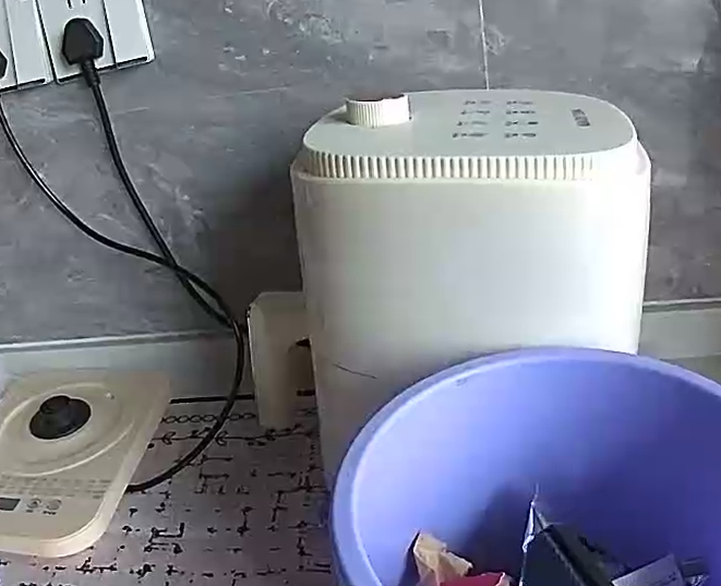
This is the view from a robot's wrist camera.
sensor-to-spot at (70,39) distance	0.466 metres
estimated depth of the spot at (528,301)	0.322 metres
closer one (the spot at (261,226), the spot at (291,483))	The spot at (291,483)
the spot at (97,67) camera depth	0.488 metres
